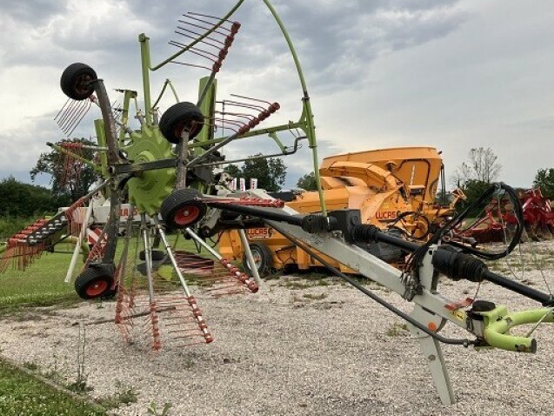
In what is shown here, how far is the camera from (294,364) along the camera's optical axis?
6010 millimetres

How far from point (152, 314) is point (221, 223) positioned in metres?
1.25

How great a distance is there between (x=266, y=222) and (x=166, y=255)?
4.22 ft

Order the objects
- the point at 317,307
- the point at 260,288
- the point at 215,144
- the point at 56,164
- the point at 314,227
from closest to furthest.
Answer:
the point at 314,227 → the point at 215,144 → the point at 56,164 → the point at 317,307 → the point at 260,288

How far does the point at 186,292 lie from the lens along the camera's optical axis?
5446 millimetres

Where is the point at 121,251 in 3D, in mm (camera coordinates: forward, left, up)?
(6907, 1838, -507)

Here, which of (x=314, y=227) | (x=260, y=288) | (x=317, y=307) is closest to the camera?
(x=314, y=227)

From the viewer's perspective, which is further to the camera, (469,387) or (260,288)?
(260,288)

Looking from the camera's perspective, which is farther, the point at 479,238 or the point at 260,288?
the point at 479,238

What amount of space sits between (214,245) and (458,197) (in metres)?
11.1

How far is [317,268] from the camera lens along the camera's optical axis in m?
13.5

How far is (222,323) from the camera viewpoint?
825cm

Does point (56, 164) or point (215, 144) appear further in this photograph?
point (56, 164)

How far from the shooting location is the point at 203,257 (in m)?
6.59

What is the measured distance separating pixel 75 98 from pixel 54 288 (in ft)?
26.5

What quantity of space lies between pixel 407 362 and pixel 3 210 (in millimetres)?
59081

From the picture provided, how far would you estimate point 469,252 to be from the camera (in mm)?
4850

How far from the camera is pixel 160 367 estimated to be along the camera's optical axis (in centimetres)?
597

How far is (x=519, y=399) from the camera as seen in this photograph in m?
4.72

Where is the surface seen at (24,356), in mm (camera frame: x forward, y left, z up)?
(6526, 2806, -1648)

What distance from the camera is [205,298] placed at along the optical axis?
34.6 feet

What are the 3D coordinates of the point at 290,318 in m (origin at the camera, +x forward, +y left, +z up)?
(8.43, -0.19, -1.59)

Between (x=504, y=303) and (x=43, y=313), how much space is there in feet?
23.6
